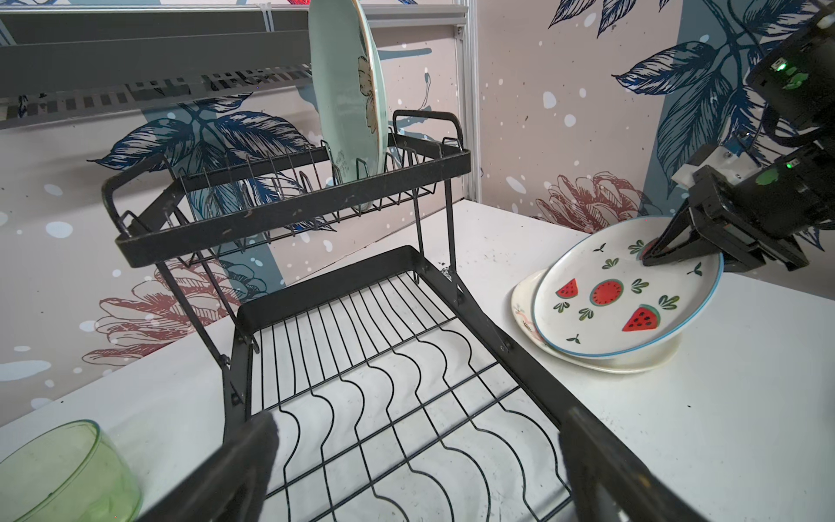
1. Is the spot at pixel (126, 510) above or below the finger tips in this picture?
Below.
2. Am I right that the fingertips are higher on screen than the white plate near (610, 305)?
No.
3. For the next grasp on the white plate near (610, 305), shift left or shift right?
Right.
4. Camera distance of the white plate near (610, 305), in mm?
~355 millimeters.
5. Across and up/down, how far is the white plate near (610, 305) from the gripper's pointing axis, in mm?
Right by 239 millimeters, down by 123 millimeters.
